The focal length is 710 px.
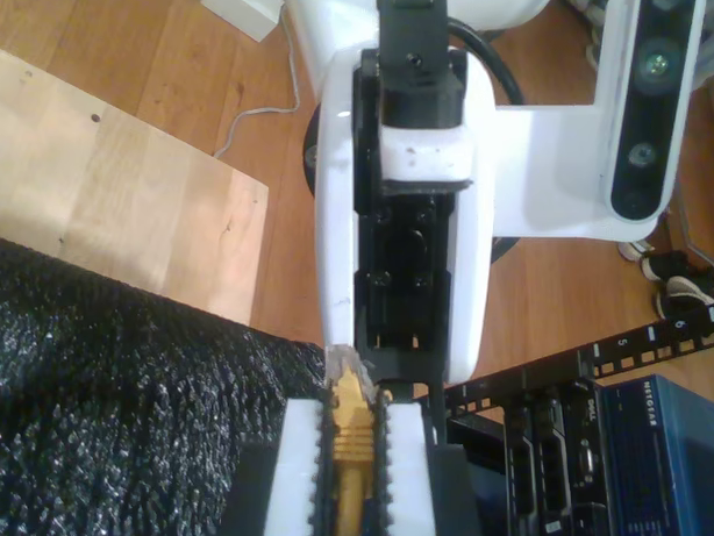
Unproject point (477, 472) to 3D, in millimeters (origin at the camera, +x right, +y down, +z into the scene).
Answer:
(120, 205, 713)

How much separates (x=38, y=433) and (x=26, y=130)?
282 millimetres

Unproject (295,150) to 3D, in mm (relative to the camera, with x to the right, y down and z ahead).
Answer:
(-170, -328, 1977)

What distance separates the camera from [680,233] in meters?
2.935

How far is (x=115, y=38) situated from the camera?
172.6 centimetres

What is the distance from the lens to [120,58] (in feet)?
5.625

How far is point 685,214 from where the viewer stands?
9.570ft

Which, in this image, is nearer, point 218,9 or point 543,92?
point 218,9

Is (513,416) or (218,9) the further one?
(218,9)

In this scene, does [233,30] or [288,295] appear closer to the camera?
[288,295]

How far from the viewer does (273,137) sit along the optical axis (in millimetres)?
1943

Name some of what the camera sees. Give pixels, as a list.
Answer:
- yellow cable (351,442)

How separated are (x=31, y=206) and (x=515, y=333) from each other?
1.829 metres

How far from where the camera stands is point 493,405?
59.3 cm

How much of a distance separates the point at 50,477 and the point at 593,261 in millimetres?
2512

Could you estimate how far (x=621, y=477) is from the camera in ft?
1.578

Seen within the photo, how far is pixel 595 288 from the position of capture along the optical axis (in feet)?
8.623

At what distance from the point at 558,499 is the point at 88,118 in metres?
0.499
